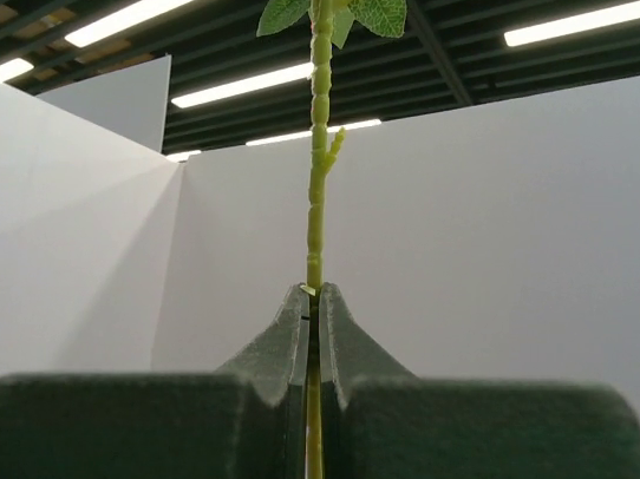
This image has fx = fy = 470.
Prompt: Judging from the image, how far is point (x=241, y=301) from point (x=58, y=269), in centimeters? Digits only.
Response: 31.3

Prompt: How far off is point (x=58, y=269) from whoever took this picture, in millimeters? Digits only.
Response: 782

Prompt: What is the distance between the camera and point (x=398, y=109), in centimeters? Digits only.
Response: 309.9

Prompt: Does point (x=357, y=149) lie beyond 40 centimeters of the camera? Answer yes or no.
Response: yes

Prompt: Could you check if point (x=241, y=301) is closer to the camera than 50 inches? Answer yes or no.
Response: yes

